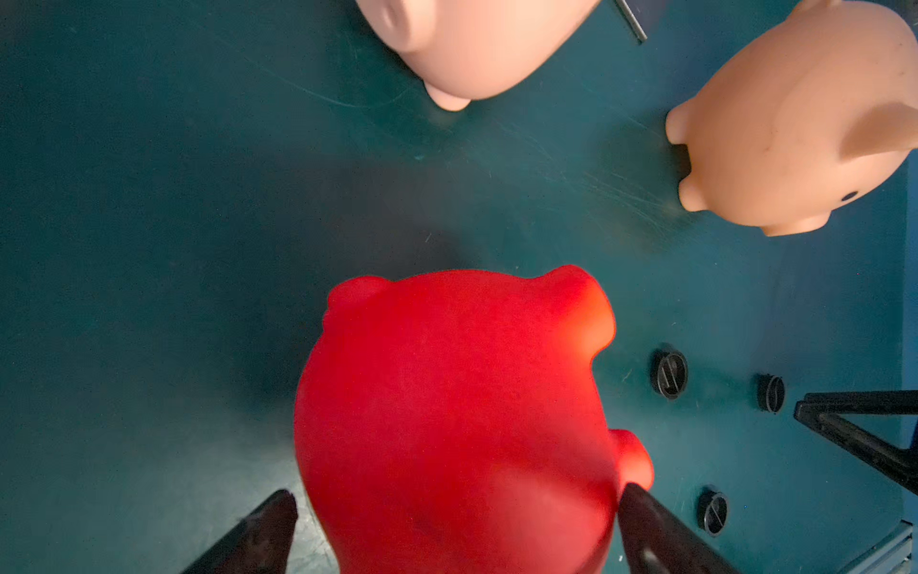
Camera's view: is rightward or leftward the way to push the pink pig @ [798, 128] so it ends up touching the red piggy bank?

Leftward

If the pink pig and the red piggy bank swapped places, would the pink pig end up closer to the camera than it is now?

Yes

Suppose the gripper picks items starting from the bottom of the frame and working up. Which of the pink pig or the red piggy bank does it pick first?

The red piggy bank

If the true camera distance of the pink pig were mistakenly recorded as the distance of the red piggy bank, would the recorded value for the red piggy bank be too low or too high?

Too high

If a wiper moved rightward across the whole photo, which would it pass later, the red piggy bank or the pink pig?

The pink pig

